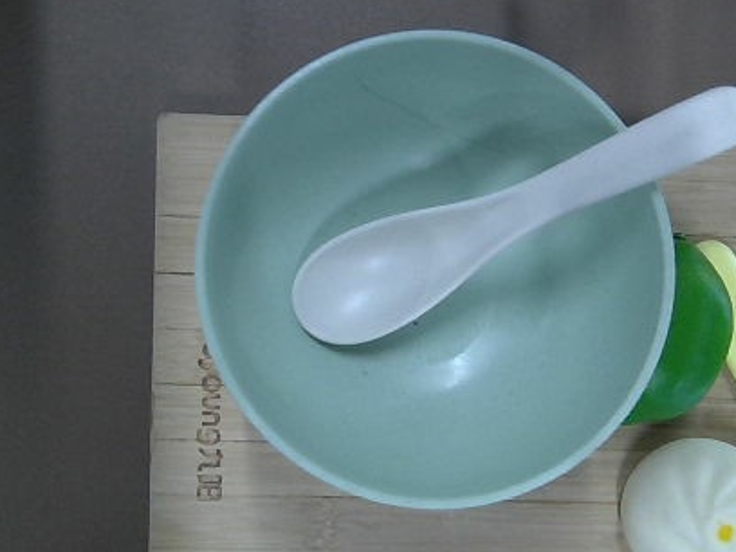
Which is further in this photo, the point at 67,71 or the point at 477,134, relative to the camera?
the point at 67,71

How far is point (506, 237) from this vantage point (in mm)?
251

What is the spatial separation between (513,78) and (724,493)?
178 millimetres

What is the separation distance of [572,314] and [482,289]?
33 mm

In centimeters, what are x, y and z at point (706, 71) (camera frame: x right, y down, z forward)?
(14.2, -8.6, 35.5)

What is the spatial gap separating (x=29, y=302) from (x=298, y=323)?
13.5cm

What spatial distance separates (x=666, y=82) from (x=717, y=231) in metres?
0.066

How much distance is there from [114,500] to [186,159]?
14.3 centimetres

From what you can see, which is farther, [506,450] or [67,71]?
[67,71]

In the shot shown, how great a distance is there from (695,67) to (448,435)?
0.658ft

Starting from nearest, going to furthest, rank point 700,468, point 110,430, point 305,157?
point 305,157
point 700,468
point 110,430

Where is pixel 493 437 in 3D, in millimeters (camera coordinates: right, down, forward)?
(39, 50, 255)

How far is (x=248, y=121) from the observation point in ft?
0.765

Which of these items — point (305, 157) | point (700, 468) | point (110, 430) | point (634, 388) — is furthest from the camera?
point (110, 430)

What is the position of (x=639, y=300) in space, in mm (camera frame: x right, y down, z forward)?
(80, 7, 247)

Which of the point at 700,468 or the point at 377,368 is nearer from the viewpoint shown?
the point at 377,368

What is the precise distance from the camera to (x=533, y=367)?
0.271m

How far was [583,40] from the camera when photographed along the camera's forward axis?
353 mm

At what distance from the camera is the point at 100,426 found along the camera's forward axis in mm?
343

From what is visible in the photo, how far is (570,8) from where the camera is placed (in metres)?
0.353

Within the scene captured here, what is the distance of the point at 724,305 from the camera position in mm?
301

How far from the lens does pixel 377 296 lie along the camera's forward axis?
27.2 cm

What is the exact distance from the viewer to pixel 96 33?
13.61 inches
